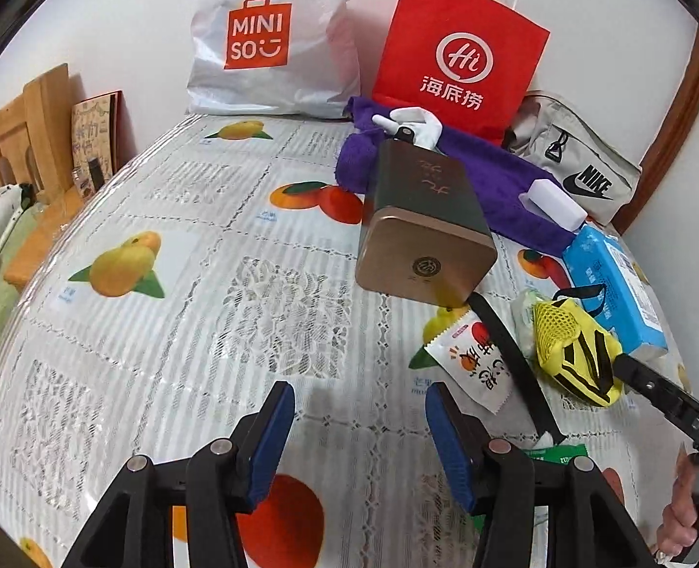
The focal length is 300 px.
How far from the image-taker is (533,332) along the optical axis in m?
0.186

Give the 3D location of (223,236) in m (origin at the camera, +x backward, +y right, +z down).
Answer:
(-0.206, -0.093, -0.036)

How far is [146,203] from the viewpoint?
21.6 centimetres

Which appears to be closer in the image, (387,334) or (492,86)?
(387,334)

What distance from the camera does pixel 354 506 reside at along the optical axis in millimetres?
114

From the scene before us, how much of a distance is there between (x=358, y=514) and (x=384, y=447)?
3.8 centimetres

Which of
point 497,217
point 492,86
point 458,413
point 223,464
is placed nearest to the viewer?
point 223,464

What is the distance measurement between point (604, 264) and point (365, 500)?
30.9cm

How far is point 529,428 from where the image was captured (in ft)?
0.502

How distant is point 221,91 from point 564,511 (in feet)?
1.627

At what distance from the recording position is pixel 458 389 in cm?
16.5

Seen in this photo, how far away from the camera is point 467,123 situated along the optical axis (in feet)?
1.312

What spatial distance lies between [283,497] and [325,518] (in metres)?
0.022

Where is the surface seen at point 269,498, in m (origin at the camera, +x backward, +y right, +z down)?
(-0.109, -0.039, 0.098)

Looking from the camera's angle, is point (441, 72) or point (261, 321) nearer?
point (261, 321)

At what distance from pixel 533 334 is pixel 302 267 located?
17.2cm

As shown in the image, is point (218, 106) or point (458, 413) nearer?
point (458, 413)

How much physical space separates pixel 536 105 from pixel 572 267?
317mm

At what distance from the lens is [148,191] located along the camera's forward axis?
0.227m

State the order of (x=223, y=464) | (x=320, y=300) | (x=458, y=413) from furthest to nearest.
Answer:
1. (x=320, y=300)
2. (x=458, y=413)
3. (x=223, y=464)

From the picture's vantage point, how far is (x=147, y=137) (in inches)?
20.46

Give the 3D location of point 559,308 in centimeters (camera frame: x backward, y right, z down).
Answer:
(-17.2, 14.6, 1.4)

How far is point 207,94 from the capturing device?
1.097ft
